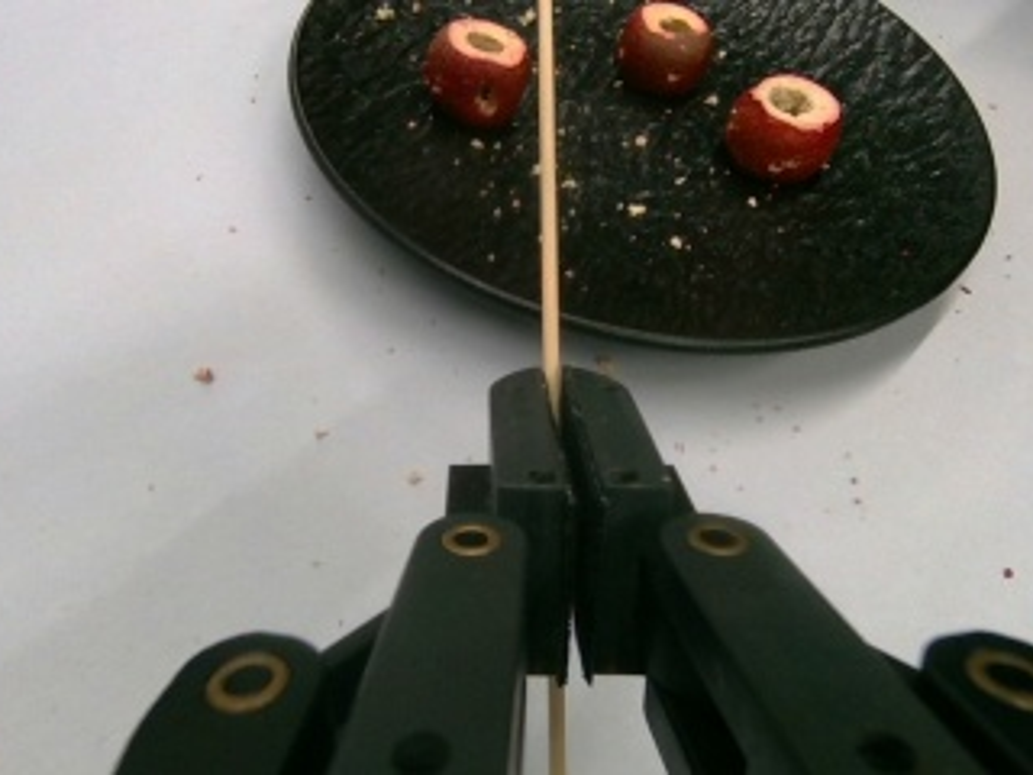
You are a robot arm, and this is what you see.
[request] For grasp planning: is the width of the red fruit seen at (782, 137) less than 6 centimeters?
[reply] Yes.
[request] Centring the black textured plate seen at (715, 263) horizontally in the frame: does it need to travel right or left?
[reply] left
[request] Which way does the red fruit seen at (782, 137) need to move, left or right, to be horizontally centred in the photo?
[reply] left
[request] To land on the black textured plate seen at (715, 263), should the red fruit seen at (782, 137) move up or down on screen?
[reply] down
